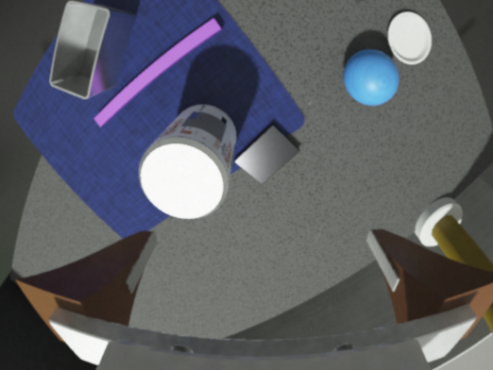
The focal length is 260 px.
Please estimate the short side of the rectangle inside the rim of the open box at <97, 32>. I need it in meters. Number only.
0.05
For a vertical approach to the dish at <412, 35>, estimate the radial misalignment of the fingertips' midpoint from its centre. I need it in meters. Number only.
0.20
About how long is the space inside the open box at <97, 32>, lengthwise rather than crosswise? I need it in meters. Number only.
0.09
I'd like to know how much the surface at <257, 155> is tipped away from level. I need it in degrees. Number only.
0
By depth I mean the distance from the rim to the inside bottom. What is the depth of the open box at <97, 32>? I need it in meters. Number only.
0.06
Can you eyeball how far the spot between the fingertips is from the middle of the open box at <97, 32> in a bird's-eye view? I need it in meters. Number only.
0.19
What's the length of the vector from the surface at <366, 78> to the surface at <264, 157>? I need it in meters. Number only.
0.14
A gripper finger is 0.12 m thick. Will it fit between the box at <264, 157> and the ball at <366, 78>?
no
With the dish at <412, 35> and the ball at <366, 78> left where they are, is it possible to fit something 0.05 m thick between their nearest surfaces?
no
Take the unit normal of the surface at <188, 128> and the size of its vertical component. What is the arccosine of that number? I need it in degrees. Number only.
90
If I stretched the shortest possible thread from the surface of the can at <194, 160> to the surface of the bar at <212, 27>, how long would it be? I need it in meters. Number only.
0.05
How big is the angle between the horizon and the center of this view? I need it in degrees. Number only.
59
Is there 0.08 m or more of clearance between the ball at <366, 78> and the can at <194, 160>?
yes
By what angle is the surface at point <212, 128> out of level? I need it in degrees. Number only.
90
